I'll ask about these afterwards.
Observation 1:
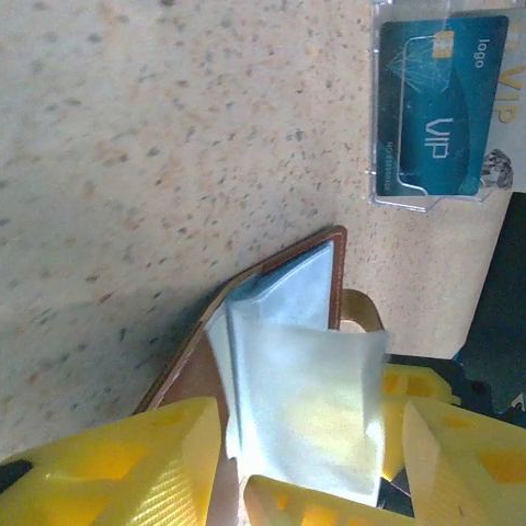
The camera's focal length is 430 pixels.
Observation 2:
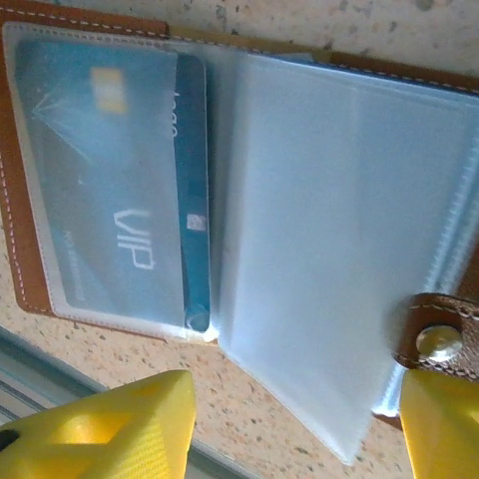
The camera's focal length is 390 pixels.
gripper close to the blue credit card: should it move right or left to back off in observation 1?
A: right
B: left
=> B
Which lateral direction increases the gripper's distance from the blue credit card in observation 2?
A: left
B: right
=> B
